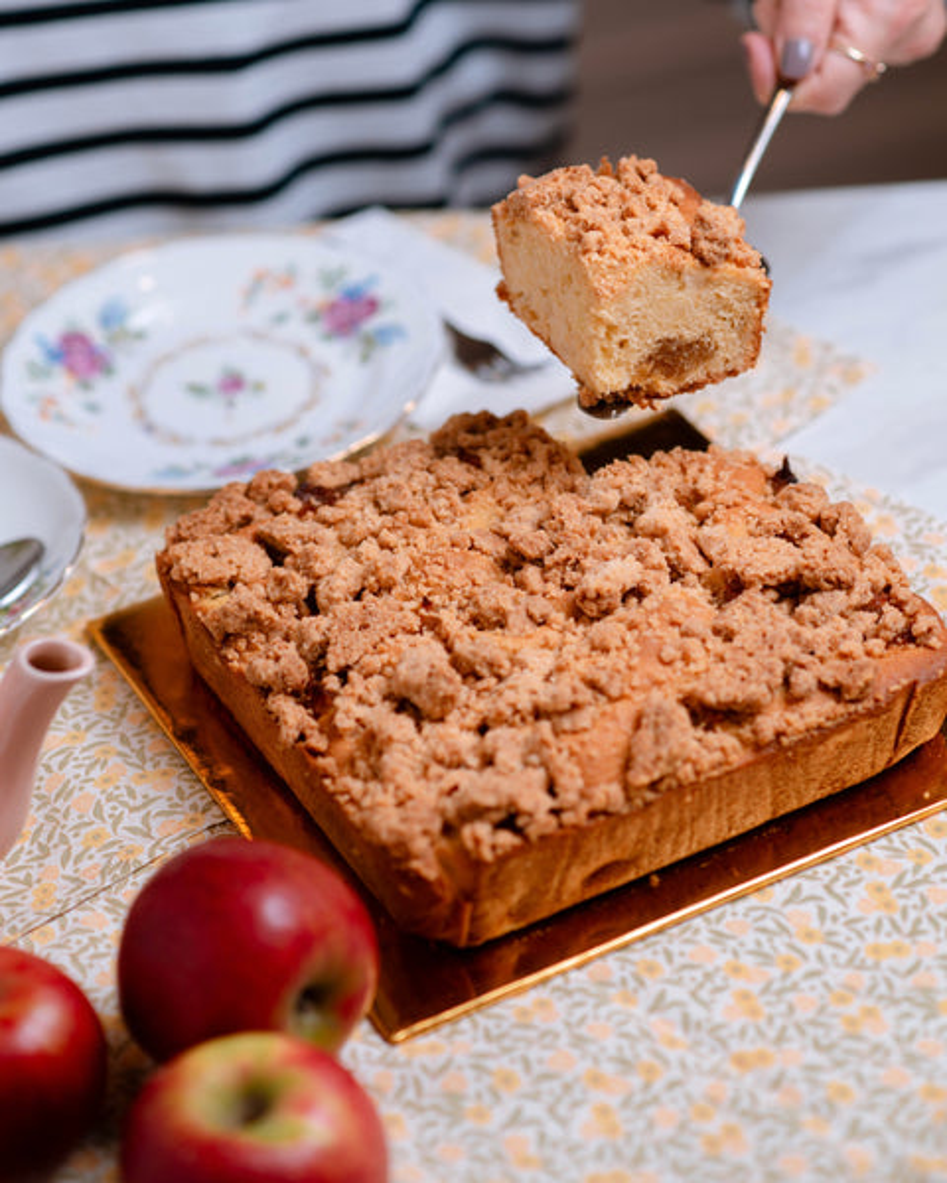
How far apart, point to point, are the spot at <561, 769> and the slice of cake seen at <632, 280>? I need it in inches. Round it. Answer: 6 in
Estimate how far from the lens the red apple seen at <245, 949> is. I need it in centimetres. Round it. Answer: 51 cm
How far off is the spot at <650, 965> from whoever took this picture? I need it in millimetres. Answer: 559 mm
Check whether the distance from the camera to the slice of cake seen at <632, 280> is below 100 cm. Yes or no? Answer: yes
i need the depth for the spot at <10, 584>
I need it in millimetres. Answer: 674 mm
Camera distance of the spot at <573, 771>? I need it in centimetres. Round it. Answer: 55 cm
